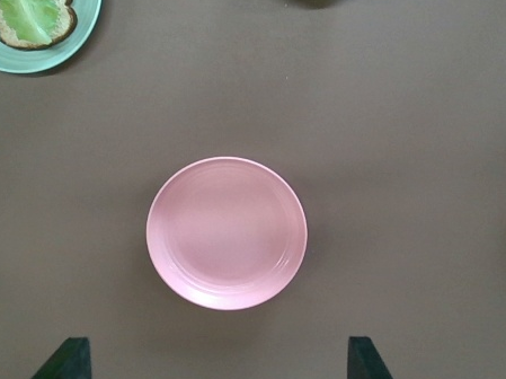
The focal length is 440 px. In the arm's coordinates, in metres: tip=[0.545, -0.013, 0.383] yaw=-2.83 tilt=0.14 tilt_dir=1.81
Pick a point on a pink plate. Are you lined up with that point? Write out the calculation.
Pink plate: at (227, 232)
Going straight down, the gripper lands at: (242, 162)
Offset right in the picture ≈ -0.022 m
Offset up in the picture ≈ -0.093 m
Picture right, in the arm's axes = (cos(yaw), sin(yaw)) = (cos(-2.83), sin(-2.83)) = (-0.952, -0.307)
Picture up, in the arm's axes = (-sin(yaw), cos(yaw)) = (0.307, -0.952)
Move = offset right × picture right + offset up × picture up = -0.022 × (-0.952, -0.307) + (-0.093) × (0.307, -0.952) = (-0.008, 0.095) m
Target = tip + move = (0.545, -0.013) + (-0.008, 0.095) = (0.537, 0.082) m
Length of the move = √((-0.008)² + 0.095²) = 0.095 m
Lined up (within 0.02 m)? 0.095 ≥ 0.02, so no
